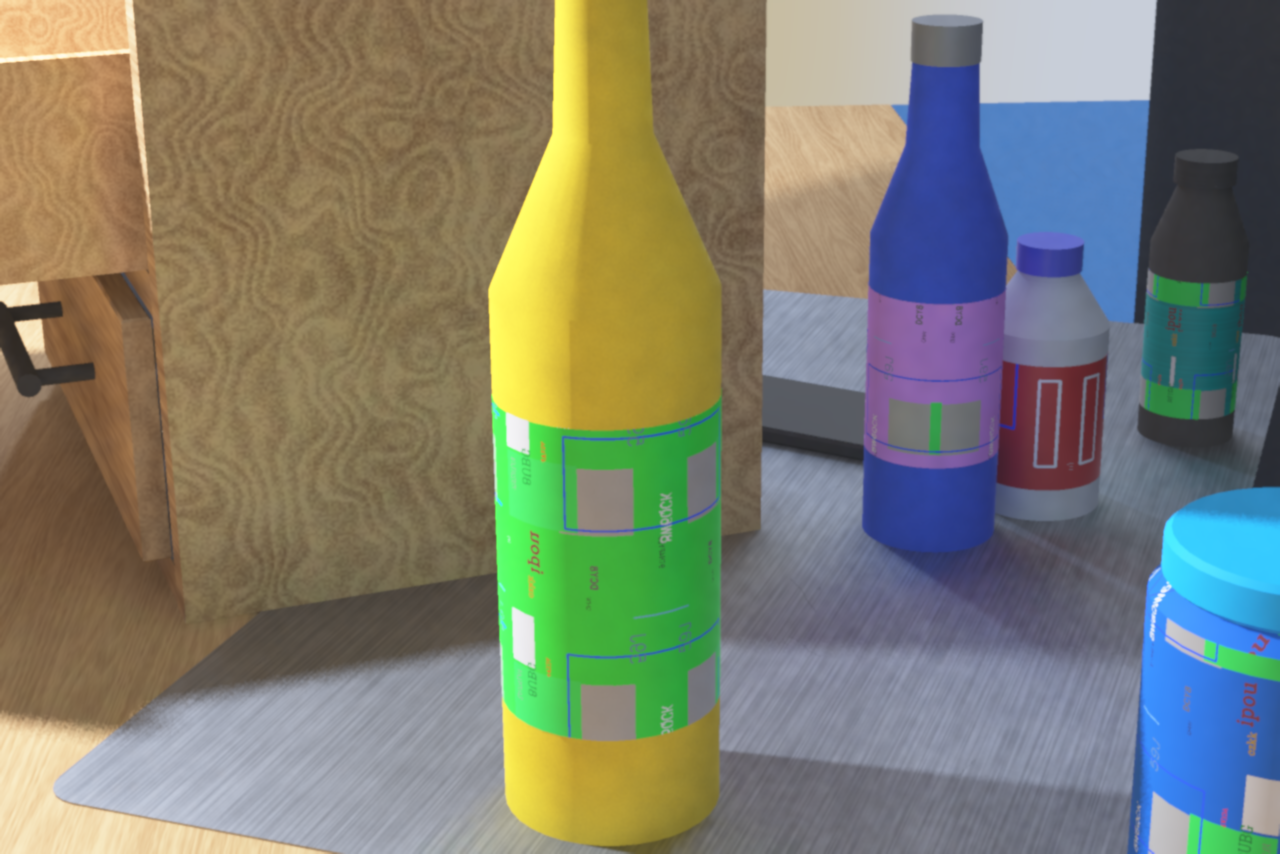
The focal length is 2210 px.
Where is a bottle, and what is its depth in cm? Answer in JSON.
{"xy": [1051, 384], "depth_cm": 99.4}
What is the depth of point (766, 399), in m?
1.154
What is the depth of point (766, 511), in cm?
103.1
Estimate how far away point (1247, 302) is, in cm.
167.2
